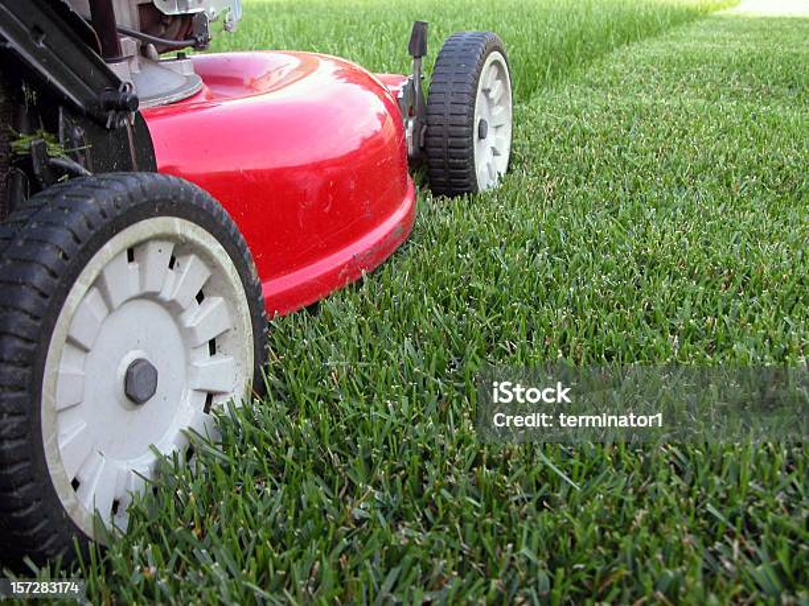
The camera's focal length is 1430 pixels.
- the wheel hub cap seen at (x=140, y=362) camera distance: 67.2 cm
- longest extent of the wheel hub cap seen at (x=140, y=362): 15.0 cm
